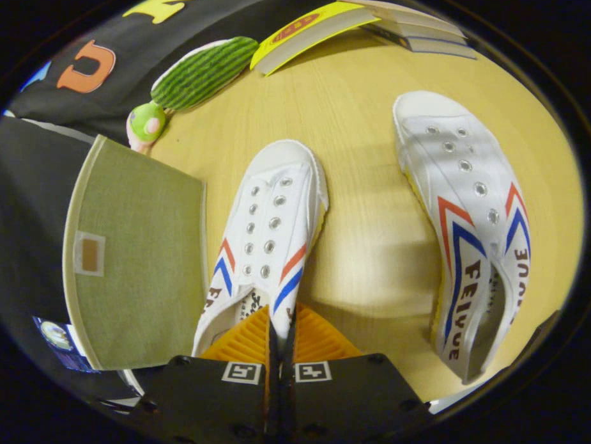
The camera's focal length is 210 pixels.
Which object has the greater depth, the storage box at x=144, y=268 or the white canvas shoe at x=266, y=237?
the storage box

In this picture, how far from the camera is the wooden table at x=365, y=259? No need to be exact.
0.16 m

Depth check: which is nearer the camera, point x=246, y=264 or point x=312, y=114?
point x=246, y=264

